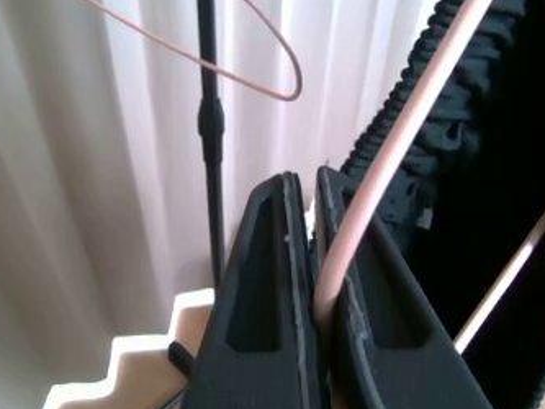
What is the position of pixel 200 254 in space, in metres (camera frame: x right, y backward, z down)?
(-0.167, -1.223, 0.116)

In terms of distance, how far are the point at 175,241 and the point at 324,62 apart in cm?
51.6

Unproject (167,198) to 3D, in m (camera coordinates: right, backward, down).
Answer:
(-0.205, -1.035, -0.010)

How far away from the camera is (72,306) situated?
3.267ft

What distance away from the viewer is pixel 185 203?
3.547ft

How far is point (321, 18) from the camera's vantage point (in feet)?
3.662

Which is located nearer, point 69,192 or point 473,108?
point 473,108

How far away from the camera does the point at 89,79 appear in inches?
30.25

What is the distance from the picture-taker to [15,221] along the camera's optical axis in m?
0.806

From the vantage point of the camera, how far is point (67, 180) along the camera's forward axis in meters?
0.835

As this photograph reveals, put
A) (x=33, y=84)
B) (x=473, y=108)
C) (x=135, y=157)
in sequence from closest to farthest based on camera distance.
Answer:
(x=473, y=108) → (x=33, y=84) → (x=135, y=157)

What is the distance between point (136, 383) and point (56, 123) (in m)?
0.731

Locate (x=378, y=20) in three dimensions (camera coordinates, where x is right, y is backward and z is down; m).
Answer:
(0.252, -1.283, -0.440)

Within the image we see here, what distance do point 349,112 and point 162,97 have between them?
65.0 cm

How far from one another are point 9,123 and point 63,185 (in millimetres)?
146

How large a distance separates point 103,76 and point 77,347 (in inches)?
23.00

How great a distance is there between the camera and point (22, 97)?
27.85 inches

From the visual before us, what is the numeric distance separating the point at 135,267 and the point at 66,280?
0.493 feet

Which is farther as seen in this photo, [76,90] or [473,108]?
[76,90]

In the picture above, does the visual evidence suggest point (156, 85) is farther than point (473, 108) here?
Yes

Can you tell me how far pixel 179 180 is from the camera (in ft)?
3.376

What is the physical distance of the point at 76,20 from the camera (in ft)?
2.316

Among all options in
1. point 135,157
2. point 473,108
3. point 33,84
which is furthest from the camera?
point 135,157
